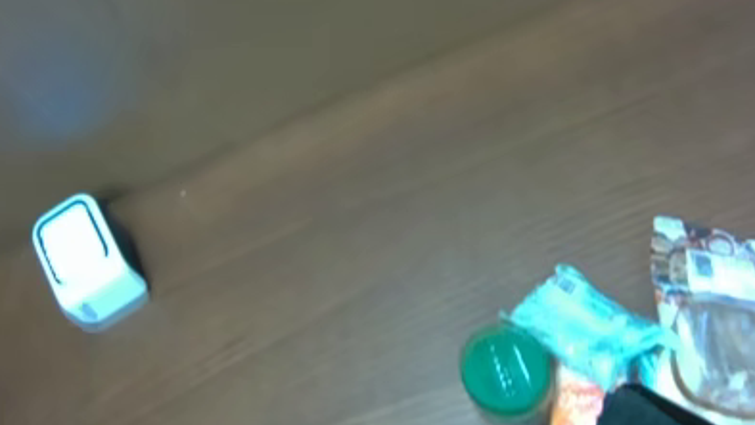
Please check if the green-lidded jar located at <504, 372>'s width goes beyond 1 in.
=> yes
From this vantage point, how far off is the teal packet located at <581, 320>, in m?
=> 0.512 m
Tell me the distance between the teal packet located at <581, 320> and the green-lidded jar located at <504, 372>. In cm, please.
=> 9.5 cm
